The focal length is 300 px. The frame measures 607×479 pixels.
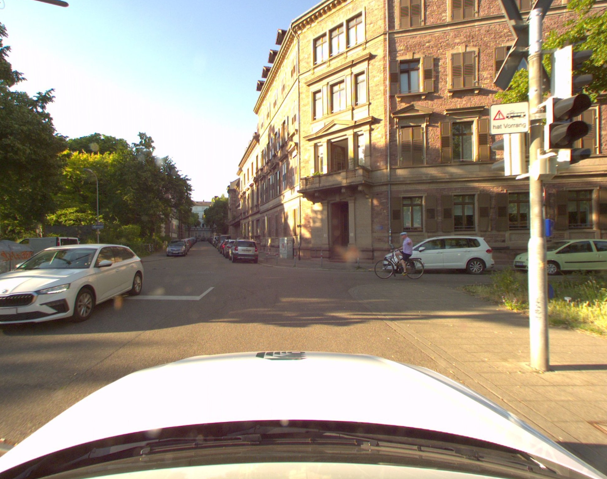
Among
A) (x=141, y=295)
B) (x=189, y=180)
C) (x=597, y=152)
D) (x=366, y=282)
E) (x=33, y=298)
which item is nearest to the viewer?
(x=33, y=298)

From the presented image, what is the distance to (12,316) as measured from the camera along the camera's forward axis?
16.5ft

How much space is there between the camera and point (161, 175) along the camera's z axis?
33.5 m

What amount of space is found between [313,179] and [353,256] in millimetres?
5500

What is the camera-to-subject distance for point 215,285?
8698mm

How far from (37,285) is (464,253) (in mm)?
14254

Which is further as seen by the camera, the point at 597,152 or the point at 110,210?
the point at 110,210

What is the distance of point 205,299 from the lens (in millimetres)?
6691

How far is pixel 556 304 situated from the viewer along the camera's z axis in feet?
21.1

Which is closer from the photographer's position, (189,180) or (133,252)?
(133,252)

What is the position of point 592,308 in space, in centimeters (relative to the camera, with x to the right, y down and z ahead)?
(504, 119, 578)

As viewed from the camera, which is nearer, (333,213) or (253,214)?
(333,213)

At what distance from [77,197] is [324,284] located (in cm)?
4836

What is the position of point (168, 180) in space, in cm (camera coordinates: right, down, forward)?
(-1690, -720, 3595)

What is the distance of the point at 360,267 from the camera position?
15469 millimetres

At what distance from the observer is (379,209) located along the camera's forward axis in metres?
18.0

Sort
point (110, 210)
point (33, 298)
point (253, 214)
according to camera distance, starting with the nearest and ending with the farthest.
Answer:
point (33, 298) < point (110, 210) < point (253, 214)

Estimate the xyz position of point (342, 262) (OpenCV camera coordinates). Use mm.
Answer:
(2137, 1300, 17193)

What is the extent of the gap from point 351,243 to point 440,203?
209 inches

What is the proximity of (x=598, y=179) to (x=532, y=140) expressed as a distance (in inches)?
696

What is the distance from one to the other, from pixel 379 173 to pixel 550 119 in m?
14.7

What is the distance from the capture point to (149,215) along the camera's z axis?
101ft

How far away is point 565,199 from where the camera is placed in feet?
54.5
